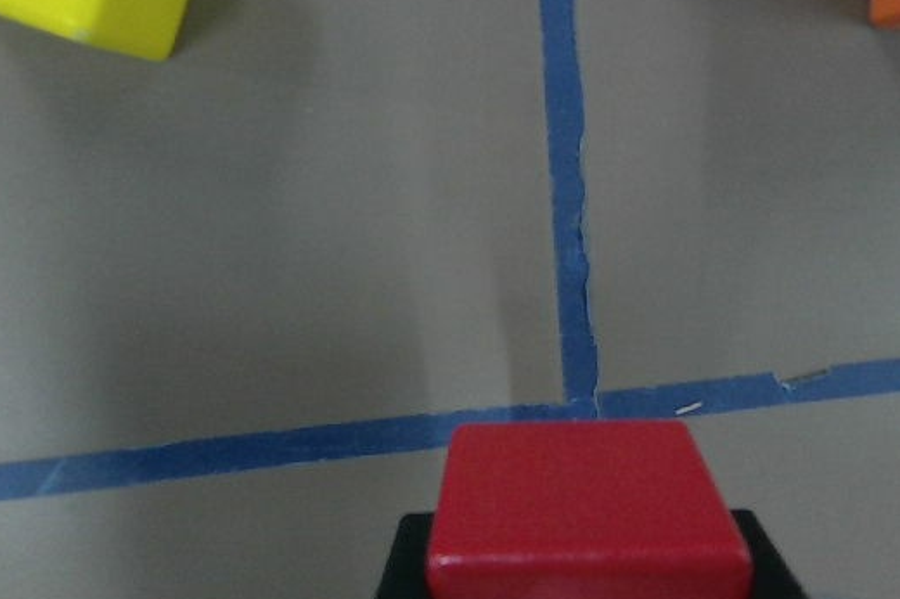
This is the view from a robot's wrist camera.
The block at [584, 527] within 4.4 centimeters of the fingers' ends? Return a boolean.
True

